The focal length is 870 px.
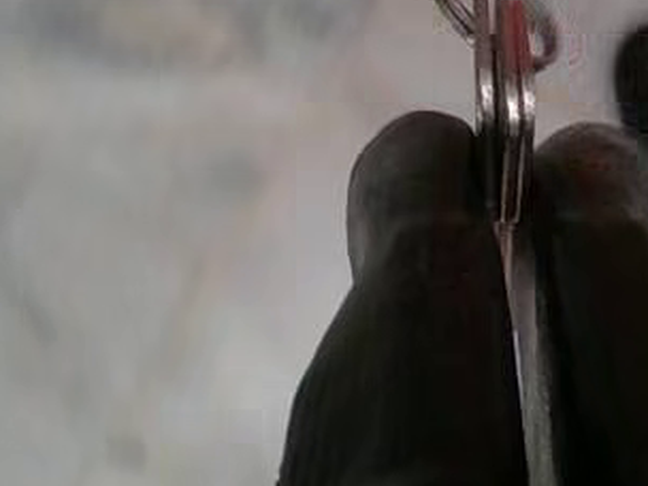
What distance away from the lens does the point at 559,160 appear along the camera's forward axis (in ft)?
0.287

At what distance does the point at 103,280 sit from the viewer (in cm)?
72.5

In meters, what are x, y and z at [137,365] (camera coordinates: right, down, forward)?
(-0.147, 0.097, 0.742)

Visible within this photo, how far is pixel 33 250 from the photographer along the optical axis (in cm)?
73.3

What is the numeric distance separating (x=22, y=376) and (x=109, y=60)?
11.10 inches

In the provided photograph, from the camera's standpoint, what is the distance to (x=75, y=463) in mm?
790

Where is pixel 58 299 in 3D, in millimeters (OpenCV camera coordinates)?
(-210, 43, 741)

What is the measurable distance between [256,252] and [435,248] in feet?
2.030

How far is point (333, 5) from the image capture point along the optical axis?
611 millimetres

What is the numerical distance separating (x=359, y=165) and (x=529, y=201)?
1.9 centimetres

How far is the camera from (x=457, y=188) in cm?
8.3

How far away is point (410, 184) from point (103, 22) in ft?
2.038

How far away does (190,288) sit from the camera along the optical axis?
708mm

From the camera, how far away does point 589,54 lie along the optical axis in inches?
22.71

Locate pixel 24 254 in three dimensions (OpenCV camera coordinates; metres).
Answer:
(-0.236, 0.007, 0.736)

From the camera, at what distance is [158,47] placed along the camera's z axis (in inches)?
25.76

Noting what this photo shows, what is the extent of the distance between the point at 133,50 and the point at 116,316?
0.707 ft
